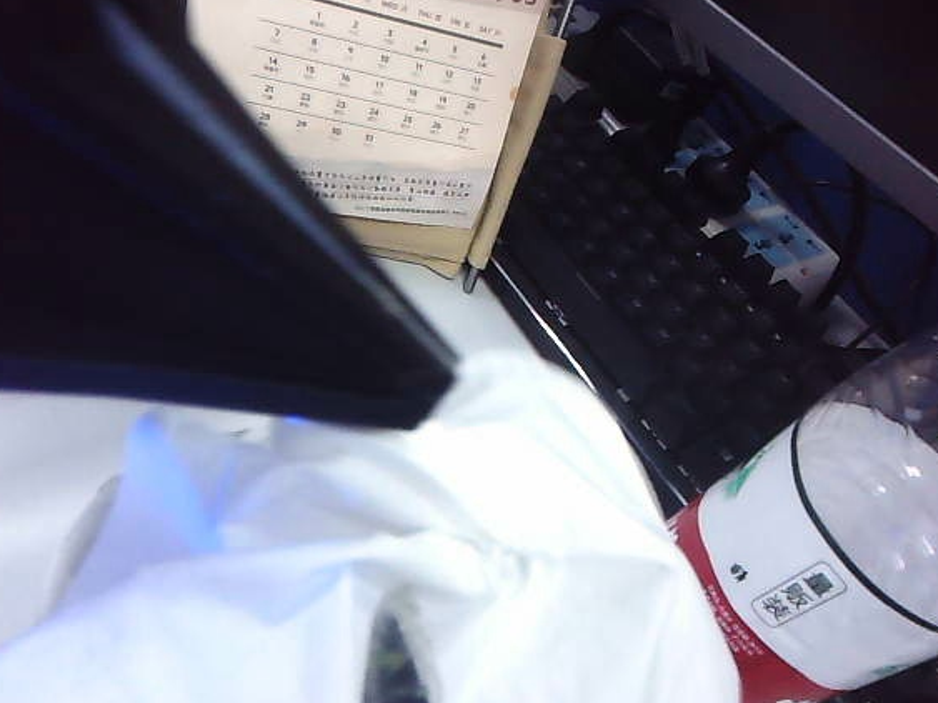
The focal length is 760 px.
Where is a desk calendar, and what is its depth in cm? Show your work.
Location: (375, 67)
Opposite edges: (191, 17), (509, 115)
Size in pixels = sqrt((509 - 191)^2 + (115 - 17)^2) = 333 px
Real size ≈ 13.1 cm
Depth = focal length * real size / size in pixels = 760 * 13.1 / 333 = 29.9 cm
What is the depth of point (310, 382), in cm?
9.4
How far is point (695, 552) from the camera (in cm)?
20.9
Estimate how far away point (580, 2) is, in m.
0.484
